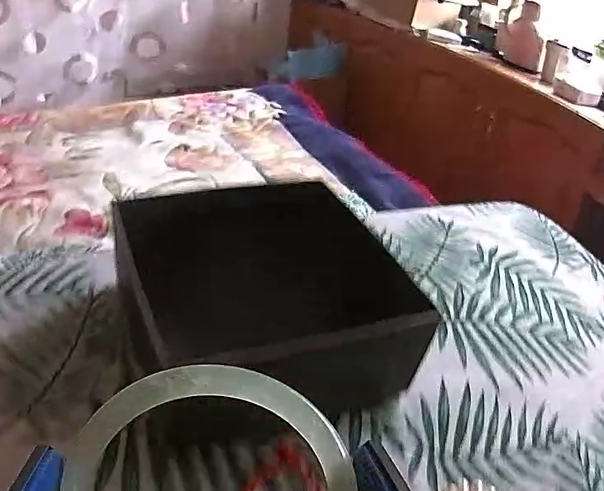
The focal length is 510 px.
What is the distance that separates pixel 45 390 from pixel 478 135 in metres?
1.519

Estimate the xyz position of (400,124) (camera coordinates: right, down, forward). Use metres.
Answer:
(0.361, -0.438, 1.781)

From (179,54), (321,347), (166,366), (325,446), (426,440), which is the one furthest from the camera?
(179,54)

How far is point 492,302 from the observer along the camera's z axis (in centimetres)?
33.9

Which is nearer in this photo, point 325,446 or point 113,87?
point 325,446

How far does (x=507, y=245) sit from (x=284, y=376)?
0.288 meters

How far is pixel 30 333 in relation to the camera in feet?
0.795

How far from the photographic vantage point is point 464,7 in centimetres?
171.5

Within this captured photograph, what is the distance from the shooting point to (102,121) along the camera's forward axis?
1212 mm

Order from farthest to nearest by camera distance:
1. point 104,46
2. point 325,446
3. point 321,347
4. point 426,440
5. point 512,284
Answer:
point 104,46 → point 512,284 → point 426,440 → point 321,347 → point 325,446

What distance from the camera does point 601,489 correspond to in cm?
22.1

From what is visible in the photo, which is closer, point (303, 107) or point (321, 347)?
point (321, 347)

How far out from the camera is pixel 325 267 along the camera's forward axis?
0.305m

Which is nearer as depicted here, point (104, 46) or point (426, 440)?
point (426, 440)

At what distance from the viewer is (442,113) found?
5.290ft

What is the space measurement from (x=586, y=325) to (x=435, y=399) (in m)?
0.171

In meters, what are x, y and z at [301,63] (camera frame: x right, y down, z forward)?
(0.016, -0.682, 1.823)

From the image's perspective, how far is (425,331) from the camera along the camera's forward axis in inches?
8.63

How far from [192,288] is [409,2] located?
5.483 ft

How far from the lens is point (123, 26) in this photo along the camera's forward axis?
1812 millimetres

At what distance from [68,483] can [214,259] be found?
0.202m

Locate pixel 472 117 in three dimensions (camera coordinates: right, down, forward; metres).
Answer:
(0.543, -0.409, 1.513)

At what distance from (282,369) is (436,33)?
67.92 inches
